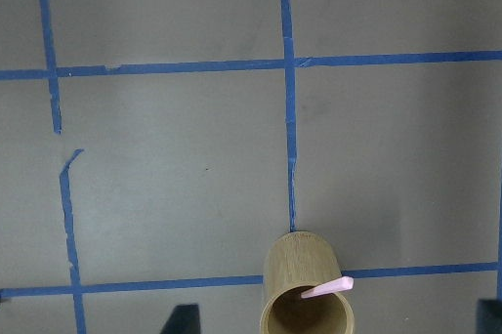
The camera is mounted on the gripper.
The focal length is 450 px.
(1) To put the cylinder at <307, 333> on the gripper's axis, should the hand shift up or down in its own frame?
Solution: down
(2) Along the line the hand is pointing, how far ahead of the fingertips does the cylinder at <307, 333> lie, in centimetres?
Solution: 25.9 centimetres
